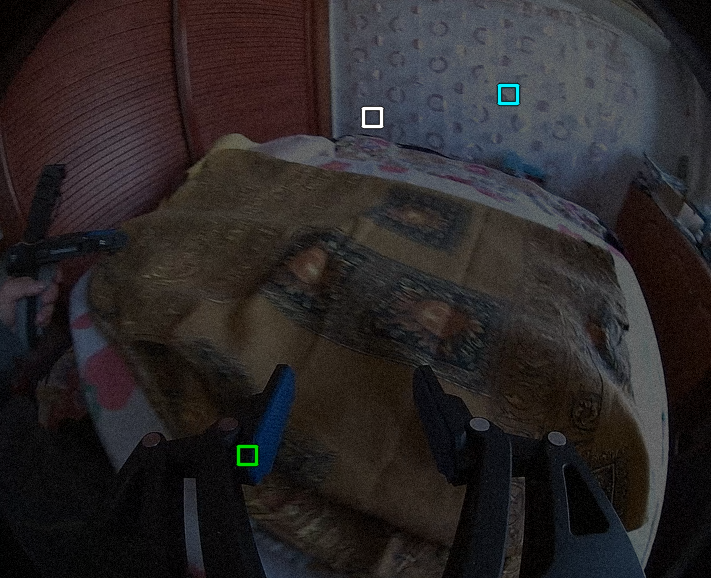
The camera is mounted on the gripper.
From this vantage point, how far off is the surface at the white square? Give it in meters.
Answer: 1.83 meters
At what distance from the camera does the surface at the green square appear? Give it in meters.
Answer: 0.06 meters
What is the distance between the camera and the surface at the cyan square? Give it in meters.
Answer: 1.21 meters
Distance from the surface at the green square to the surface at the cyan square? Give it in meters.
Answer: 2.10 meters
